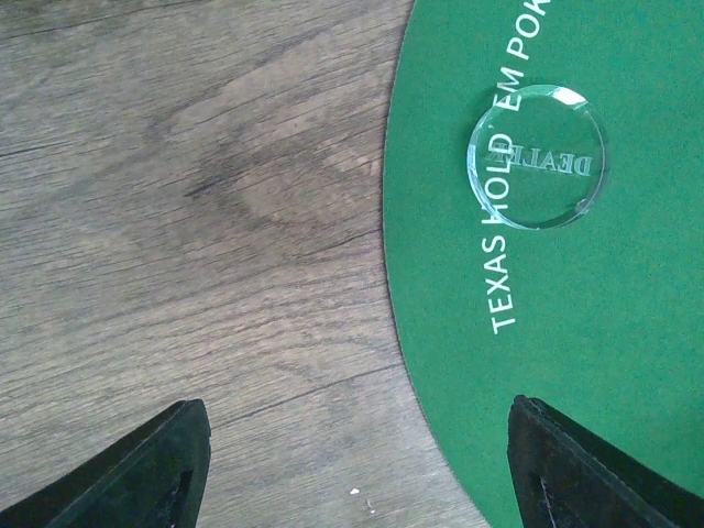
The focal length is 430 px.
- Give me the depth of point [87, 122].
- The depth is 17.5 cm.
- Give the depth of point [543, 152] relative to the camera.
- Roughly 18.5 cm from the viewpoint.
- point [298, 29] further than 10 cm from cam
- Yes.
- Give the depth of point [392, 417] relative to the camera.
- Its depth is about 19.4 cm.
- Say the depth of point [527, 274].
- It's about 19.1 cm away.
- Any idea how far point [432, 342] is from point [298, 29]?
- I get 14.5 cm.
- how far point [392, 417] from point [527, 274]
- My estimate is 8.8 cm.
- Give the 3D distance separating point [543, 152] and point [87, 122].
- It comes to 19.2 cm.
